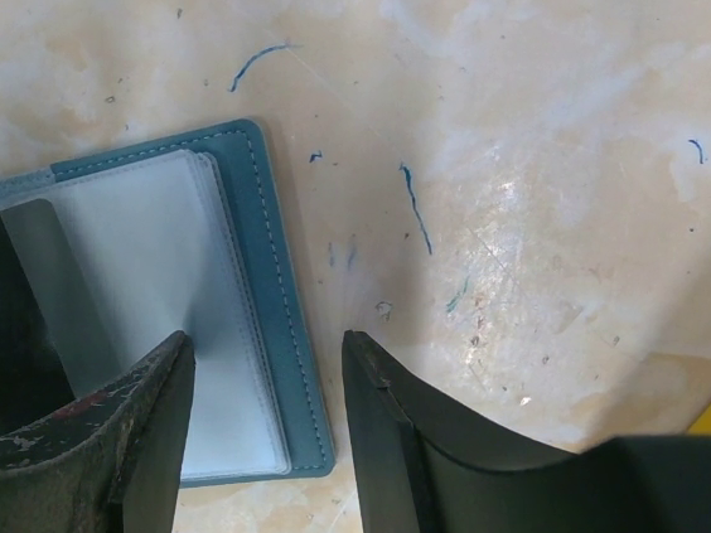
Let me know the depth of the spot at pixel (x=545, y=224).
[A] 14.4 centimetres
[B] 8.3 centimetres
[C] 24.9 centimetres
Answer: A
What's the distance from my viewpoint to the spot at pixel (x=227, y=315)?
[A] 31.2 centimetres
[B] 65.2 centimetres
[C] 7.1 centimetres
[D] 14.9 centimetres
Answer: D
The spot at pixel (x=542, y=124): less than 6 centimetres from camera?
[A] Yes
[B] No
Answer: B
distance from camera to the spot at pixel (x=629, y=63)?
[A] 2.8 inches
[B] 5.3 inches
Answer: B
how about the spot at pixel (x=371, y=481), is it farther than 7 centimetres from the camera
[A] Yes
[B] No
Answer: A
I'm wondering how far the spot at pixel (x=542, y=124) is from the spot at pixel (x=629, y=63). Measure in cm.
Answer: 2.3 centimetres.
